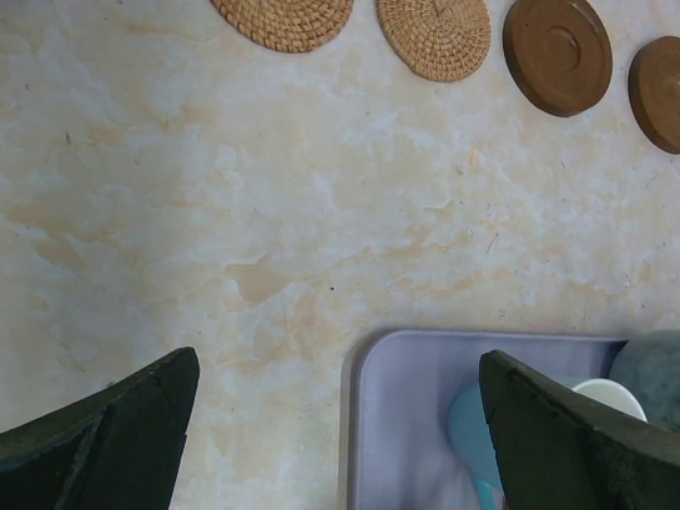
What's the horizontal offset of the woven coaster @ (438, 36) from the tool tip in this view? A rough figure will do.
=> right by 0.07 m
how much left or right till im lined up with the tray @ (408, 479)
A rough figure will do.
=> right by 0.05 m
Distance from the end of the fingers to the dark grey-green cup @ (674, 370), please. A rough figure will do.
=> ~0.30 m
Along the gripper's pointing direction, would the woven coaster @ (438, 36) lie beyond a 0.6 m advance?
=> nope
